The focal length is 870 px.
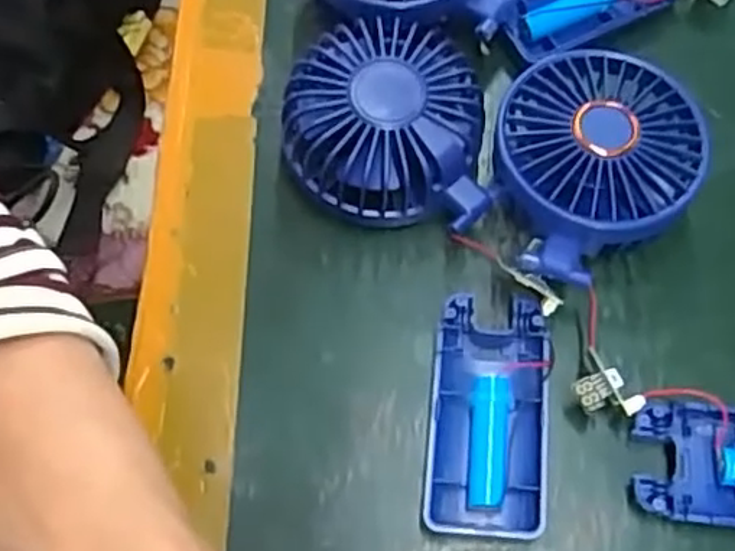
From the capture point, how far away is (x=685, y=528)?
0.326 m

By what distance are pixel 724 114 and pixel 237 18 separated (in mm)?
240

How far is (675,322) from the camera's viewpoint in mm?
359

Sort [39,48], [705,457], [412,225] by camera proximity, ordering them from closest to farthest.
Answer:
1. [705,457]
2. [412,225]
3. [39,48]

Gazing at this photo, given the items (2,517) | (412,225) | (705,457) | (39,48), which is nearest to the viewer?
(2,517)

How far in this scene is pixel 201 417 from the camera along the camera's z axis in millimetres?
348

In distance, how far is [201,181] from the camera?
39.6 centimetres

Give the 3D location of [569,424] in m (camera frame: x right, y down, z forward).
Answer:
(0.081, 0.060, 0.346)

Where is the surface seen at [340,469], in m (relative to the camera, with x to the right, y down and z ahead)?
(-0.010, 0.075, 0.339)

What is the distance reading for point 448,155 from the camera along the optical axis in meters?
0.358

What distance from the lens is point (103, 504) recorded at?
24.9cm

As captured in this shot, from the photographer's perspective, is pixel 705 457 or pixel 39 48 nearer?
pixel 705 457

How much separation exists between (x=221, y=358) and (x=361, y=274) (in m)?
0.069

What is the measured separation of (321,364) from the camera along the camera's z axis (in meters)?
0.358

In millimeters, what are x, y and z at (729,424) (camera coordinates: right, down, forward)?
(140, 58, 327)

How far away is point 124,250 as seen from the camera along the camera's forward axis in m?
0.658

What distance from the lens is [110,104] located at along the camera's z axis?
0.693 metres

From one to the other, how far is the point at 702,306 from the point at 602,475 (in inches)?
3.39

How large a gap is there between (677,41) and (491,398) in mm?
214

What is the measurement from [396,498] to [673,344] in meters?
0.131

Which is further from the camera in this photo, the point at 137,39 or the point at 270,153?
the point at 137,39

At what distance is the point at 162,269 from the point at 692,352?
0.226 m

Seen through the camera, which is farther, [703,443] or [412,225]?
[412,225]
